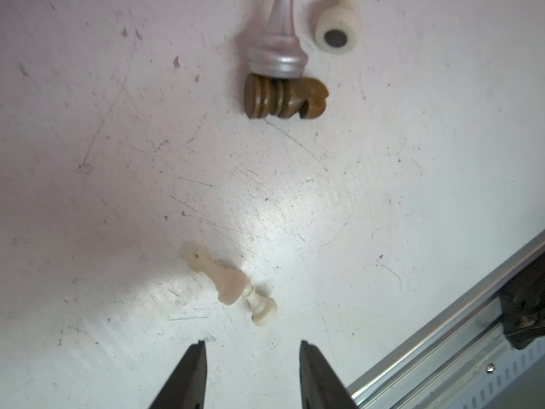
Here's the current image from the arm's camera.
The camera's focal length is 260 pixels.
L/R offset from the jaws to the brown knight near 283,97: 1.4 centimetres right.
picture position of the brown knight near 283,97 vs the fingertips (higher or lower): Higher.
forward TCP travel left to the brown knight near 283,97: 5.4 centimetres.
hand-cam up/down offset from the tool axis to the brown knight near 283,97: 8.1 centimetres up.
